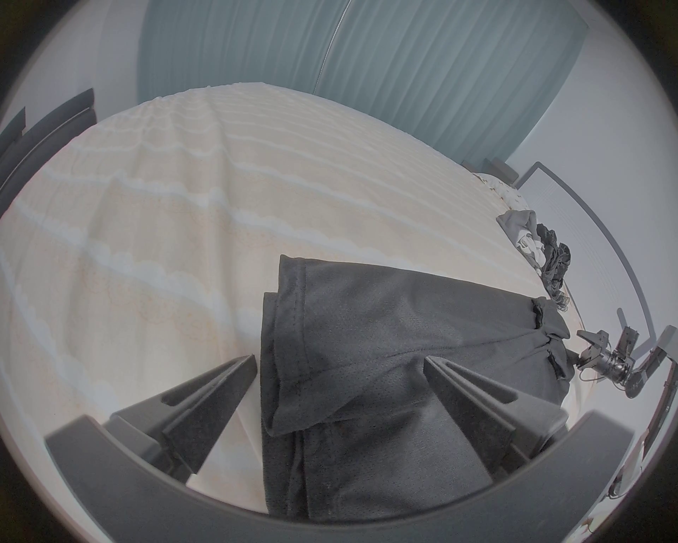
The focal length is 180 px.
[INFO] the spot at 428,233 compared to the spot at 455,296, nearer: spot at 455,296
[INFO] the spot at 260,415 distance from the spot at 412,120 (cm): 160.6
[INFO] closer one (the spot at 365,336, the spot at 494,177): spot at 365,336
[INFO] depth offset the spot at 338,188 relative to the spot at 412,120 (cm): -83.0
